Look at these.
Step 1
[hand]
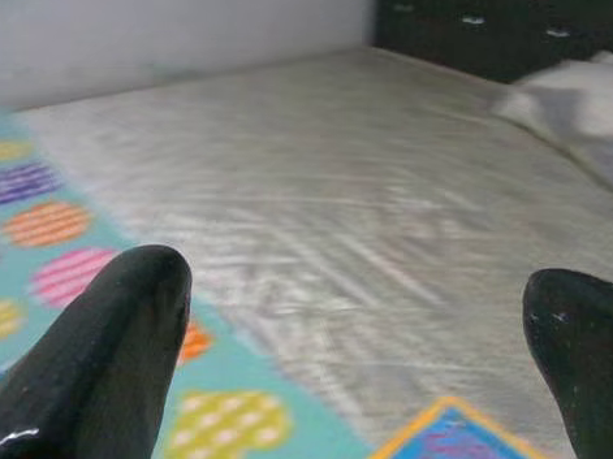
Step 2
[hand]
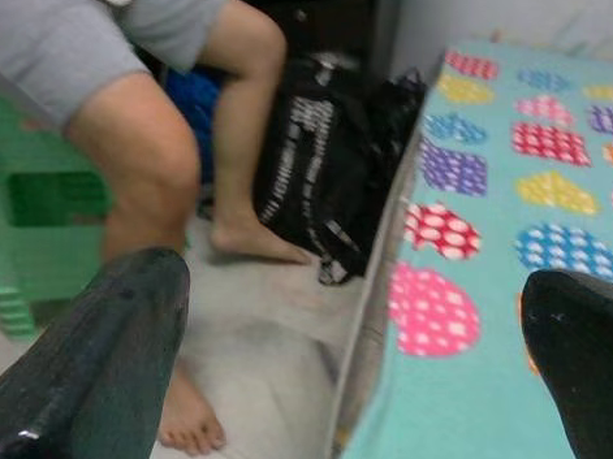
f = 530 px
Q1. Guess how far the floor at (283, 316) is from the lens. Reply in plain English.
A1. 111 cm, roughly.

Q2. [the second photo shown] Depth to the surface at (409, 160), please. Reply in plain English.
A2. Looks like 88 cm.

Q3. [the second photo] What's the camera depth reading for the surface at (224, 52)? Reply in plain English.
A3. Somewhere near 93 cm.

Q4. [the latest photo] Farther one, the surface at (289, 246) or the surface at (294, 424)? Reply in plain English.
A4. The surface at (289, 246) is farther.

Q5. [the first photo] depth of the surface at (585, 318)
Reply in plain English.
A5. 8 cm or so.

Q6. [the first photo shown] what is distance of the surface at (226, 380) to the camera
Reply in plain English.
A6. Approximately 59 cm.

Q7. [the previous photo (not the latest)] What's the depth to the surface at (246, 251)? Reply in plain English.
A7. That's 81 cm.

